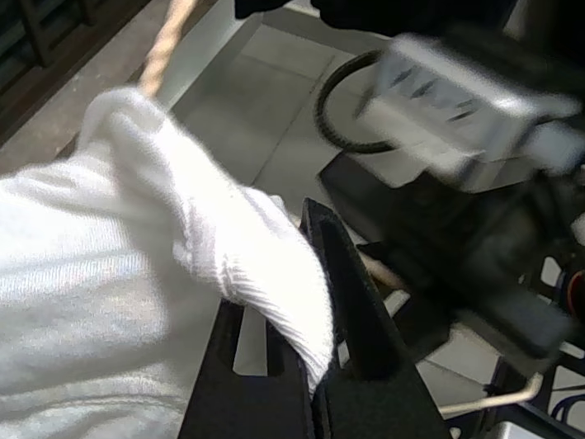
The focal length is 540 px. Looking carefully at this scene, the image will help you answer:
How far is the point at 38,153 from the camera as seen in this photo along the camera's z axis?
86.2 centimetres

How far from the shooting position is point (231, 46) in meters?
1.388

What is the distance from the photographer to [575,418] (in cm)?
54.6

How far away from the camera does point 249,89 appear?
1.343 metres

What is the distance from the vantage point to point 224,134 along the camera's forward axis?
126.8 cm

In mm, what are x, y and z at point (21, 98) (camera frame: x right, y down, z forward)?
(-458, -204, 864)

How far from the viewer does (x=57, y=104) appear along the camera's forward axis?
923 millimetres

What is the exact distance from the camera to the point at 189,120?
4.182 feet

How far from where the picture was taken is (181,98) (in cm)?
126.2

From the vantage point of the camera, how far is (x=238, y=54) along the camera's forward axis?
1395 millimetres

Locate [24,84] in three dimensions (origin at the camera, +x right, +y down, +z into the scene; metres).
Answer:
(-0.458, -0.231, 0.877)
